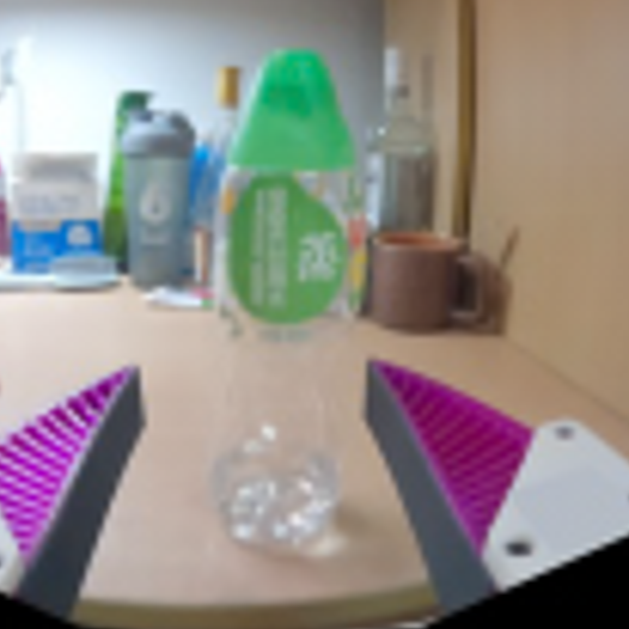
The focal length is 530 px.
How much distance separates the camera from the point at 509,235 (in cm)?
53.5

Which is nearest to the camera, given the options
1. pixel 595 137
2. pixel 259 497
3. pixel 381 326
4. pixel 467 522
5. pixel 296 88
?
pixel 467 522

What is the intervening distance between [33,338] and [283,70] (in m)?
0.384

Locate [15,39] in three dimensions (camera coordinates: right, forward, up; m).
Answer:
(-0.507, 0.711, 0.440)

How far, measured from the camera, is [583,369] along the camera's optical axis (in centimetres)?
42.3

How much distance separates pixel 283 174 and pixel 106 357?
1.041ft

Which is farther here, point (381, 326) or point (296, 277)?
point (381, 326)

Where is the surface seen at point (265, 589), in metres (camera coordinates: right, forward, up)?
(-0.017, 0.221, -0.130)

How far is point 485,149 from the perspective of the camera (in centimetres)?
56.1

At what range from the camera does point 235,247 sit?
0.196 m

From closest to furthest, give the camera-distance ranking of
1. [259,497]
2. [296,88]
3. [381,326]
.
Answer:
[296,88], [259,497], [381,326]

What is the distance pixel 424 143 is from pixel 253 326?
501 mm

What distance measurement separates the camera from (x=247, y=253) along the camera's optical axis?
194mm

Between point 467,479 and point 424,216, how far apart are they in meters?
0.584

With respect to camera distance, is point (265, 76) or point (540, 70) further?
point (540, 70)

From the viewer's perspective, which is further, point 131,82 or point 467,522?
point 131,82

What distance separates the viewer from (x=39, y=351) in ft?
1.404

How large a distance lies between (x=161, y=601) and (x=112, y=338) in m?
0.322

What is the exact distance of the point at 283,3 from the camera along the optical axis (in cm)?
78.6

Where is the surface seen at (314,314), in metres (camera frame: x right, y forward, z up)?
(0.000, 0.200, 0.000)

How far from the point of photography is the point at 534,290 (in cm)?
49.7

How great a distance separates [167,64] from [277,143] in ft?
2.385

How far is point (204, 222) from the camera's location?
2.078 feet
